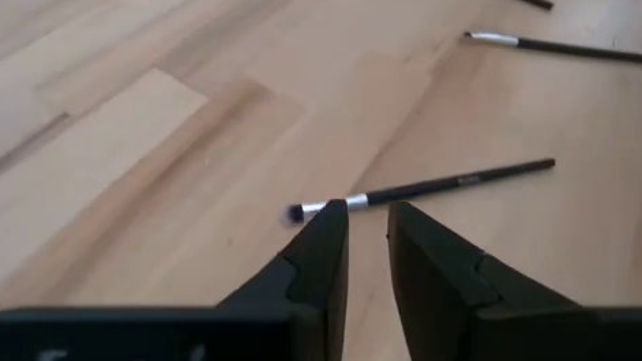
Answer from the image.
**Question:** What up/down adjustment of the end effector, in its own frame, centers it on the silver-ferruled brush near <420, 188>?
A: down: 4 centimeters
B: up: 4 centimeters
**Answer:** A: down: 4 centimeters

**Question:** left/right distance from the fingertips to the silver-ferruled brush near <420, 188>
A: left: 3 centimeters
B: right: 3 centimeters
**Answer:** B: right: 3 centimeters

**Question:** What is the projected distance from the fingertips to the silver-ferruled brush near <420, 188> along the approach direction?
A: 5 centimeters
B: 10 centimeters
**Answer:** B: 10 centimeters

